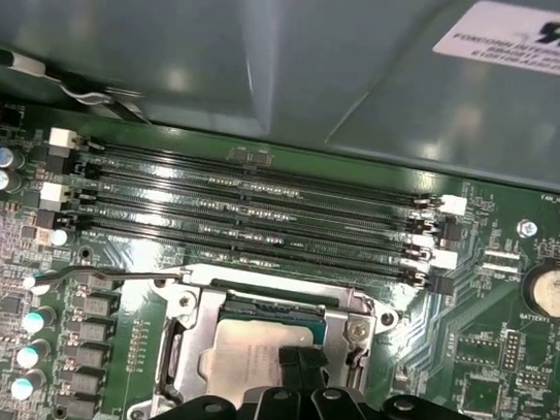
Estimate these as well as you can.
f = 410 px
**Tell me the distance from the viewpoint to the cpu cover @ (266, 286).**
About 16.6 centimeters

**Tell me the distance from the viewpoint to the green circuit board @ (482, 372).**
About 17.1 centimeters

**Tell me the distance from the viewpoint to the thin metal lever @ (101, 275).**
About 15.9 centimeters

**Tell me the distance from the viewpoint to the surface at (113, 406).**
About 16.5 centimeters

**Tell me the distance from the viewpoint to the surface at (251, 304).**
About 16.2 centimeters

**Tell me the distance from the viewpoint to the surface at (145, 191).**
About 16.4 centimeters

